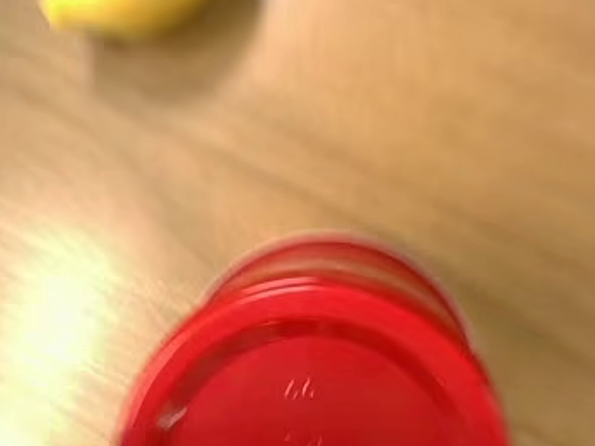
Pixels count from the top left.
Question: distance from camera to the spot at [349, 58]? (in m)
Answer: About 0.220m.

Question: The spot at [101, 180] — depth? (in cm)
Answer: About 22.1cm.

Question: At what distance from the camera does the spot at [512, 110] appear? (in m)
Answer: About 0.215m.

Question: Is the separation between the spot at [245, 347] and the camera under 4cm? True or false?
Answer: False.

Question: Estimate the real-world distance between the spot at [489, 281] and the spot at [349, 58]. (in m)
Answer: About 0.085m.

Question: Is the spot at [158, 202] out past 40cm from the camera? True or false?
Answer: False.

